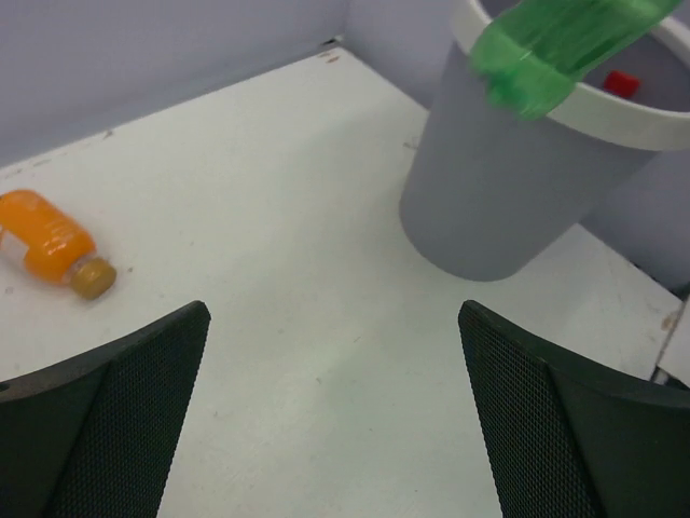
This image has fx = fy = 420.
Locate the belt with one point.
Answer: I'd need a view that shows the belt, and this one doesn't.
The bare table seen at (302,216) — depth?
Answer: The camera is 53.5 cm from the bare table seen at (302,216).
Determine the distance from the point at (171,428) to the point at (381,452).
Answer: They're about 31.0 cm apart.
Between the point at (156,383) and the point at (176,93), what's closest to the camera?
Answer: The closer one is the point at (156,383).
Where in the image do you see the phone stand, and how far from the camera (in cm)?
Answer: I don't see the phone stand anywhere in the frame.
